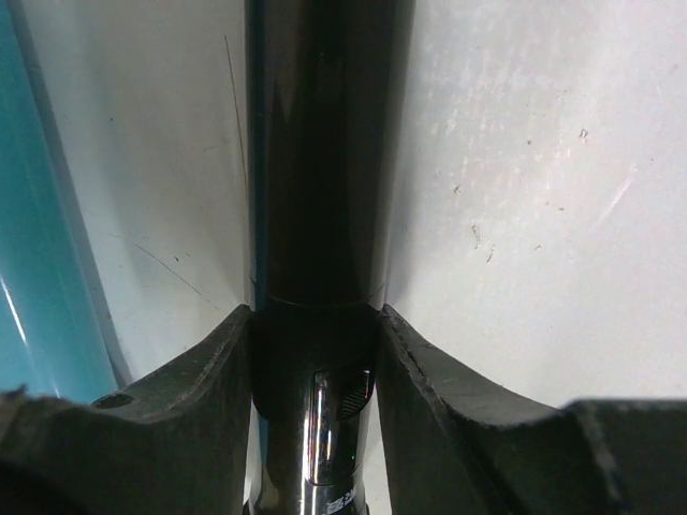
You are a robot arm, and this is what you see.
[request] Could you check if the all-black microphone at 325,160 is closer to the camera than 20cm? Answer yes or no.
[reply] Yes.
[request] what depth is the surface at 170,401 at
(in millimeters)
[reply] 70mm.
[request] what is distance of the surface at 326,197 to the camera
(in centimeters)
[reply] 10.2cm.
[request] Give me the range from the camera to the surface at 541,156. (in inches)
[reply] 4.9in.
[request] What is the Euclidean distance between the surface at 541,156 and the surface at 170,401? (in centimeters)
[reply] 10.8cm.
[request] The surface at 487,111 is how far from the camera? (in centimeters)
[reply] 11.8cm.
